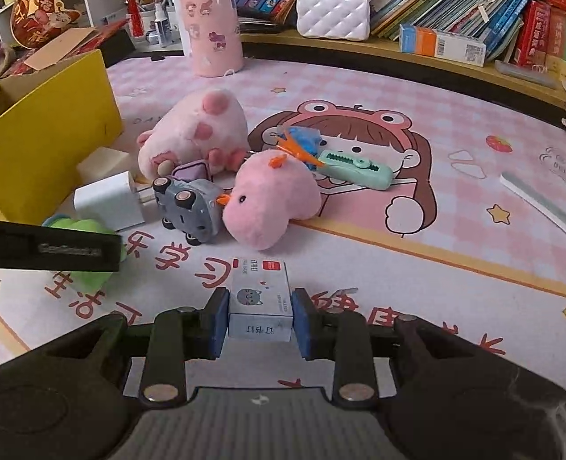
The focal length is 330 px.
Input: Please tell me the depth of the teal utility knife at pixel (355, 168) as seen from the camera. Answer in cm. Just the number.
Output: 28.1
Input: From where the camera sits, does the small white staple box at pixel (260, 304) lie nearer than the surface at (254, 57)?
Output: yes
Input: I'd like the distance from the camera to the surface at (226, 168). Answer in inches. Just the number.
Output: 11.7
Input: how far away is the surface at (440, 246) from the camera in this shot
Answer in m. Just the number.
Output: 0.236
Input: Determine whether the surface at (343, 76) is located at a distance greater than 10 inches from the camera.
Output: yes
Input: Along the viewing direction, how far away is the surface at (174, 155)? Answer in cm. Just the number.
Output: 26.6
